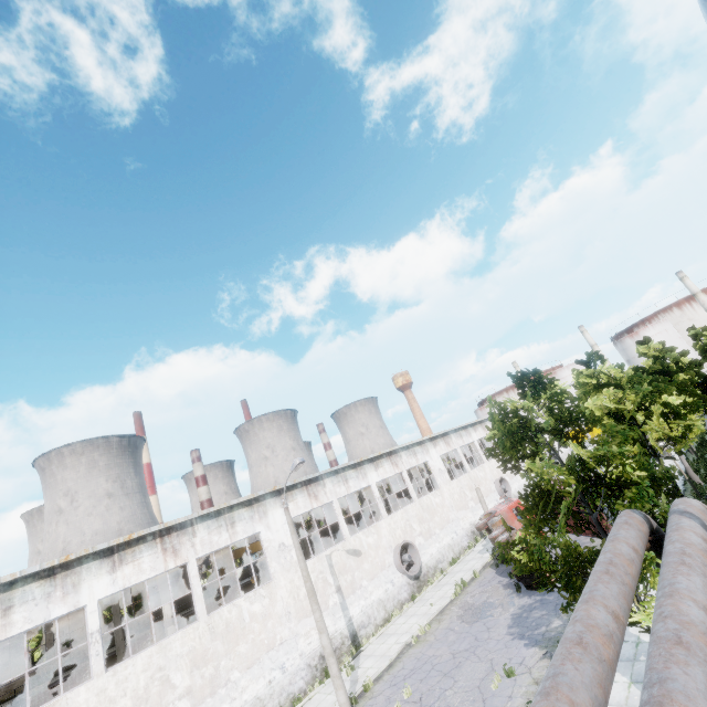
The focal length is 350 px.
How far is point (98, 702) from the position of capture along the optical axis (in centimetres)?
1355

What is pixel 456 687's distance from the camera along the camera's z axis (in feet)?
44.7

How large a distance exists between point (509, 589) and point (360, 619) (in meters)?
9.03

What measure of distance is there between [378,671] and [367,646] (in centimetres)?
373

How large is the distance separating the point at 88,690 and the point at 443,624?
634 inches

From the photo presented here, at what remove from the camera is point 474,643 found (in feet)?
52.8

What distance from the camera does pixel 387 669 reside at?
1697 cm

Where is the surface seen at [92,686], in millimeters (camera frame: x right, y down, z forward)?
(-10076, 12845, 13633)

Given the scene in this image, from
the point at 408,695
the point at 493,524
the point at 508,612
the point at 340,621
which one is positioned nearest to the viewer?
the point at 408,695

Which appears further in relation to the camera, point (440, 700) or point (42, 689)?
point (42, 689)

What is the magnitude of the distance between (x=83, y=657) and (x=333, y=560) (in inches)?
829

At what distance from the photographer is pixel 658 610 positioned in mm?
4273

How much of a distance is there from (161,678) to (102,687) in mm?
2176

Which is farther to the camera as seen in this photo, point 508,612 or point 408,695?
point 508,612

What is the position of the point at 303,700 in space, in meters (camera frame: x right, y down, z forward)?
(-2.43, 16.80, 17.09)

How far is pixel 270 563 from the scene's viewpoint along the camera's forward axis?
65.4 feet

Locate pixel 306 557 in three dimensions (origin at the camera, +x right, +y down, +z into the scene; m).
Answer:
(-4.96, 21.55, 37.38)

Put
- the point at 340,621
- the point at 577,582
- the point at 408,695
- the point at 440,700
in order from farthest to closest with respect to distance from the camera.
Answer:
the point at 340,621, the point at 408,695, the point at 440,700, the point at 577,582

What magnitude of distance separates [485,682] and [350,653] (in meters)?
9.52

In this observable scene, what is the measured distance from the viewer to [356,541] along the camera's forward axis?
24125mm

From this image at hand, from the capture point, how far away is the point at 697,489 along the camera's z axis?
22672 mm

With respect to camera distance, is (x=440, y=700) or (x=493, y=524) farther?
(x=493, y=524)

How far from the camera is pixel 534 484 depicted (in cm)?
995
